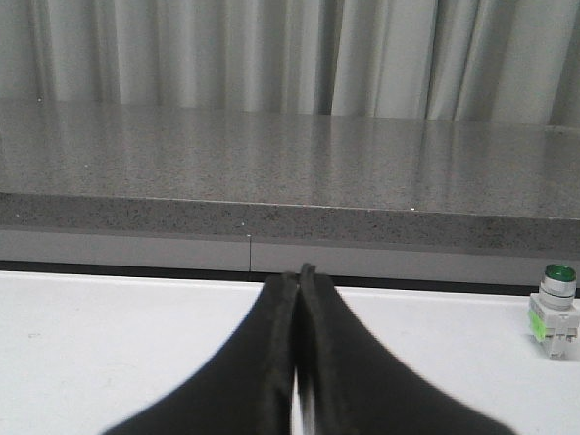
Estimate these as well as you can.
**How far away does the surface at (71, 357) sit from the point where this was shot?
Options: 17 inches | 79 inches | 37 inches | 172 inches**
17 inches

**What's the depth of the surface at (519, 112) in this frame?
Options: 168 inches | 70 inches | 45 inches | 108 inches**
45 inches

**Compare the surface at (155, 100) with the surface at (87, 173): which one is closer to the camera?
Options: the surface at (87, 173) | the surface at (155, 100)**
the surface at (87, 173)

